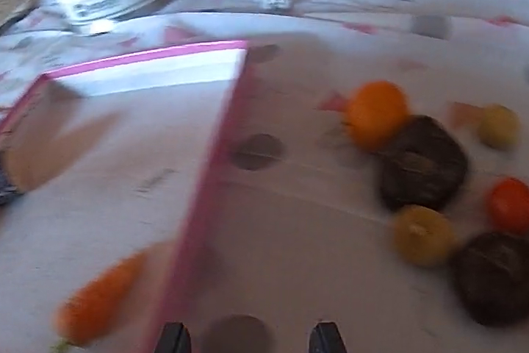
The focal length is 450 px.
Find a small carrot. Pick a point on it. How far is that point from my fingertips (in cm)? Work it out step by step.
Where the fingertips would meet: pixel (252, 340), depth ~ 12.9 cm
Small carrot: pixel (84, 317), depth ~ 18.9 cm
Forward = object depth - fingertip depth = 18.9 - 12.9 = 6.0 cm
Right of the fingertips ~ -7.4 cm
Down from the fingertips ~ 0.9 cm
Total distance = sqrt(forward**2 + right**2 + down**2) = sqrt(6.0**2 + (-7.4)**2 + 0.9**2) = 9.6 cm
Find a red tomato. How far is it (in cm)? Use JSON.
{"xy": [513, 207], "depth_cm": 18.6}
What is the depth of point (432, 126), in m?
0.21
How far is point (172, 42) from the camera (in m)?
0.37
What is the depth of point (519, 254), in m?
0.17
